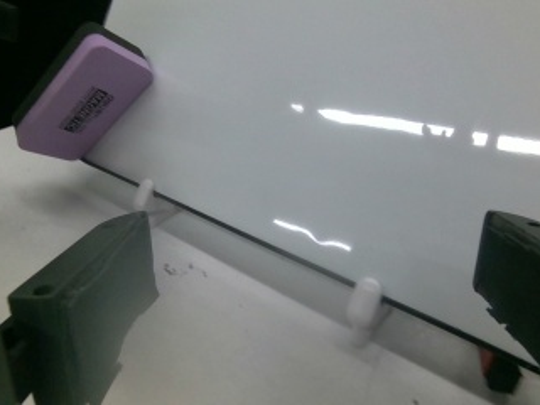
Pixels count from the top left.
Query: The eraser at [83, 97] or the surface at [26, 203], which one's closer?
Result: eraser at [83, 97]
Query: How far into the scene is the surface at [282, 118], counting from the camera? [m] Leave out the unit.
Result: 0.208
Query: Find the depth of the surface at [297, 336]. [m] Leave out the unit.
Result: 0.186
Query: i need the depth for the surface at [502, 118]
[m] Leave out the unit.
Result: 0.151
